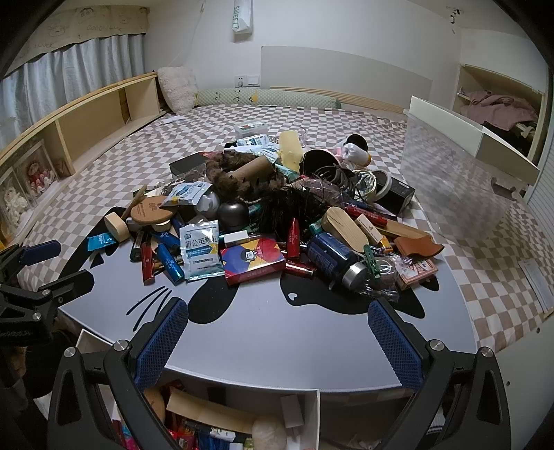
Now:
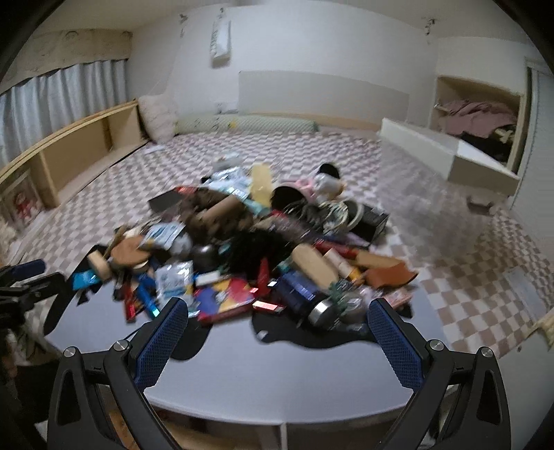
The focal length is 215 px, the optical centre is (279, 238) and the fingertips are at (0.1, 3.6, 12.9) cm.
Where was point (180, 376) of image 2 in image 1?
[203, 340]
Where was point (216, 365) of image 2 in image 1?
[242, 328]
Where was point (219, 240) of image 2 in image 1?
[246, 200]
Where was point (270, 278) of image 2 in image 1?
[301, 239]
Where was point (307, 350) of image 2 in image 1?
[338, 315]
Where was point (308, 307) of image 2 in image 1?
[341, 269]
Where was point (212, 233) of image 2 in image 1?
[242, 191]
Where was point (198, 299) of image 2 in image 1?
[223, 259]
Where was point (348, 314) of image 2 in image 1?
[381, 278]
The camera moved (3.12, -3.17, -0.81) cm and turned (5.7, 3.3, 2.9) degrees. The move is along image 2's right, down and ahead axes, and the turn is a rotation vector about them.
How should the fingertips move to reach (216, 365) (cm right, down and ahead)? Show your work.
Same point in image 1: (242, 328)
Lens distortion: too large to triangulate
Depth: about 24.5 cm
Right of the camera: about -8.5 cm
Down from the camera: about 17.3 cm
Offset = (right, down, depth) - fingertips = (-8.5, 17.3, 24.5) - (0.1, 3.6, 12.9) = (-8.6, 13.7, 11.6) cm
Between the fingers? no
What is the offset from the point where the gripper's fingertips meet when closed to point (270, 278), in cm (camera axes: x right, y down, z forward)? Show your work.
Same point in image 1: (301, 239)
Lens distortion: small
With the camera's turn undone = (301, 239) rotated by (-5.7, -3.3, -2.9) degrees = (289, 260)
Shift in x = 289 - 270 = 19 px
Pixels from centre = 289 - 279 = 10 px
Depth = (focal length * move right - pixels from centre * move ahead) / shift = (215 * 3.12 - 10 * (-0.81)) / 19 = (670.8 - (-8.1)) / 19 = 678.9 / 19 = 35.7 cm
Right of the camera: about -1.4 cm
Down from the camera: about 6.8 cm
Offset = (right, down, depth) - fingertips = (-1.4, 6.8, 35.7) - (0.1, 3.6, 12.9) = (-1.5, 3.2, 22.8) cm
Between the fingers? no
